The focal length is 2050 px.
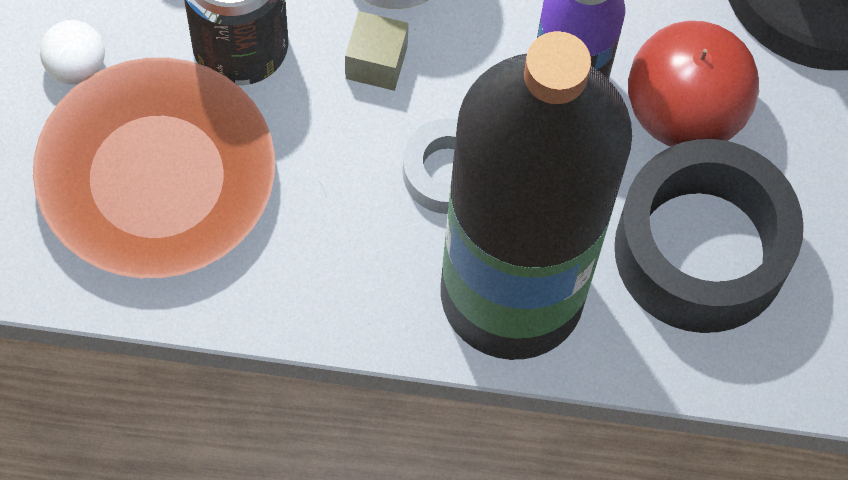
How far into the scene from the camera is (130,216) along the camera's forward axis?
1247mm

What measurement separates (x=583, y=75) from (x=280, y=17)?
0.332 metres

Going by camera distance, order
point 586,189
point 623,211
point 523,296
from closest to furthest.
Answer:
point 586,189 < point 523,296 < point 623,211

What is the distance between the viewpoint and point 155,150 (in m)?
1.263

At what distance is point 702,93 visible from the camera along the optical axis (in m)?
1.216

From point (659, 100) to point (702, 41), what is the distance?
4.4cm

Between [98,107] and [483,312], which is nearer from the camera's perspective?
[483,312]

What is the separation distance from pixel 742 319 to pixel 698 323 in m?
0.027

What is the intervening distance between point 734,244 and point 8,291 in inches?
17.40

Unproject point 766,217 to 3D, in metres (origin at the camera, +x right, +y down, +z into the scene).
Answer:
(0.207, -0.014, 1.234)

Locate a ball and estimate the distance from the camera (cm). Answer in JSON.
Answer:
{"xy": [72, 52], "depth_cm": 124.9}

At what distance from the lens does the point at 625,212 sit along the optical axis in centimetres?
120.9

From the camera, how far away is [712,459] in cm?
184.2

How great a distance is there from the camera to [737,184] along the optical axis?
1240mm

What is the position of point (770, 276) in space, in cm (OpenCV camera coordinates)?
(20.3, 2.1, 119.7)

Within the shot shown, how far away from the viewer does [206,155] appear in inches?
49.72

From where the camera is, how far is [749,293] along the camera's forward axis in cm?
119.2

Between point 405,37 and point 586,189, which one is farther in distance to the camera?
point 405,37
